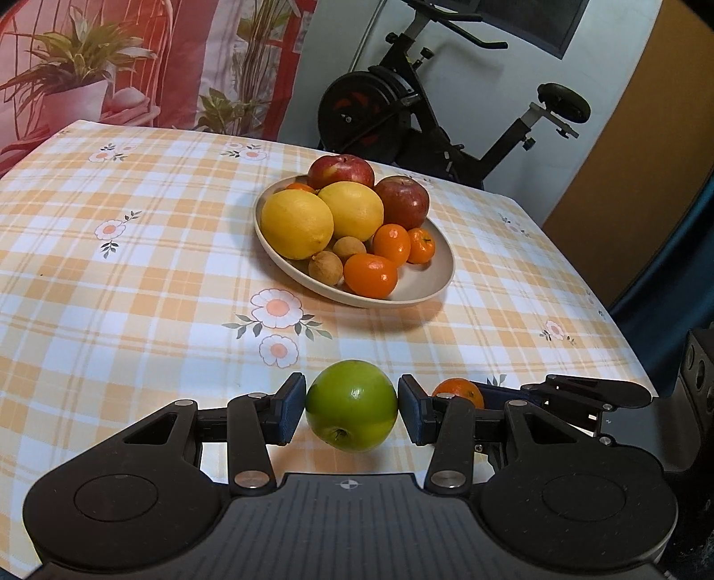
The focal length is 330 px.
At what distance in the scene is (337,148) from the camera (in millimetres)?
1457

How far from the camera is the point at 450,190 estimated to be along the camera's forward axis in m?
0.538

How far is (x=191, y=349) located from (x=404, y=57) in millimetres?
1346

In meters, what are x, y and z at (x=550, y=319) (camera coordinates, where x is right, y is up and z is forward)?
(0.237, -0.034, 0.358)

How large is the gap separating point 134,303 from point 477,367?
0.275m

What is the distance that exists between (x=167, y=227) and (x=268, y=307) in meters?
0.130

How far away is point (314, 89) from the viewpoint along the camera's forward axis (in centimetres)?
140.2

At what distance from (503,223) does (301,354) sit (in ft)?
1.436

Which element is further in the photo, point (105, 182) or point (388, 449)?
point (105, 182)

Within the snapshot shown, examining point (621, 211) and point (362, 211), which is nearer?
point (362, 211)

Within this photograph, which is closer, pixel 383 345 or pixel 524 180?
pixel 383 345

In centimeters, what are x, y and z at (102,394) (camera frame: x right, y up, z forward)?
(-15.2, -6.1, 14.9)

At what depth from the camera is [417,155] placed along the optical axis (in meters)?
1.275

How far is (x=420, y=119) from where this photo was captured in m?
1.185

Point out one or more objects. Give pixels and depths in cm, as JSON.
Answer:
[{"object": "plate", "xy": [428, 294], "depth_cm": 28.1}, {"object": "tablecloth", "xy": [134, 277], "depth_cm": 21.6}]

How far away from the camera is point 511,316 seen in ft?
1.095

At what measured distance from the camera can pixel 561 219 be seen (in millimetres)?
779

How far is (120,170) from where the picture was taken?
0.305 meters
